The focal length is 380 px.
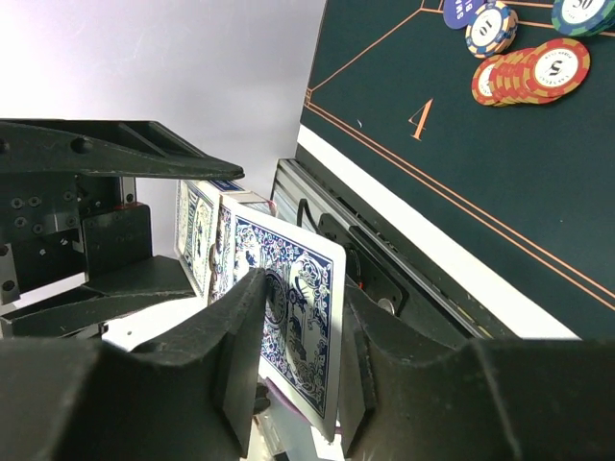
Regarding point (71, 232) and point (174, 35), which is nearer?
point (71, 232)

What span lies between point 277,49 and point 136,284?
1.597 ft

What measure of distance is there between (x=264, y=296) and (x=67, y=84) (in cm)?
53.1

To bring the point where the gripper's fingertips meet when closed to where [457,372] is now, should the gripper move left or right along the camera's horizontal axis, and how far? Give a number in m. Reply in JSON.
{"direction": "right", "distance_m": 0.017}

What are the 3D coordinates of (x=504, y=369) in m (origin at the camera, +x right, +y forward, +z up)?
(0.017, 0.032, -0.012)

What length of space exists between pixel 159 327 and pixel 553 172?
1.369 ft

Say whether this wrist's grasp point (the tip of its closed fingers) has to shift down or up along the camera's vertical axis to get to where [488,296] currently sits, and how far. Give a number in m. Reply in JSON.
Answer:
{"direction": "down", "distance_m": 0.042}

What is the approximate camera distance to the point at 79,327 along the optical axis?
21.2 centimetres

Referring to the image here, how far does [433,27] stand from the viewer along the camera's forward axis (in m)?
0.380

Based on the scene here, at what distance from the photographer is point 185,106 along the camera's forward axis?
589 mm

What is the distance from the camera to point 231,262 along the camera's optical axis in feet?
0.574

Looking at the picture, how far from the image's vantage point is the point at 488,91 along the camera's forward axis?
31.6 centimetres

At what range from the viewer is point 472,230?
0.352 m

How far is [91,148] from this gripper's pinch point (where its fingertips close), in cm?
12.6

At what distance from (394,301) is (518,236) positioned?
6.64 inches

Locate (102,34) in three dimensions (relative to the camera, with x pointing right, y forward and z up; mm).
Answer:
(-268, 494, 258)

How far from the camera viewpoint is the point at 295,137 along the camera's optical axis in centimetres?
69.9

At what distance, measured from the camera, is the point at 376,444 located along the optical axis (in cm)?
6.6

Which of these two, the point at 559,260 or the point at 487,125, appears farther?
the point at 487,125

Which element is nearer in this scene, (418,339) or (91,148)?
(418,339)

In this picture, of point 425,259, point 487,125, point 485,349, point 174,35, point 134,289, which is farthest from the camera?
point 174,35

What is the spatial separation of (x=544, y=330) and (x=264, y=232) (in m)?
0.265

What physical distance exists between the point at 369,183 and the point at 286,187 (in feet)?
0.784

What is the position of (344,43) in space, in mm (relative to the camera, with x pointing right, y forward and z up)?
(54, 520, 256)

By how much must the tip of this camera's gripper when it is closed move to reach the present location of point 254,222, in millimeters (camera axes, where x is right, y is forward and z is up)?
(-18, 5, 22)

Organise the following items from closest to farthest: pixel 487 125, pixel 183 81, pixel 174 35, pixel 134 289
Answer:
pixel 134 289, pixel 487 125, pixel 174 35, pixel 183 81

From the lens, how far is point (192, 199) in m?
0.219
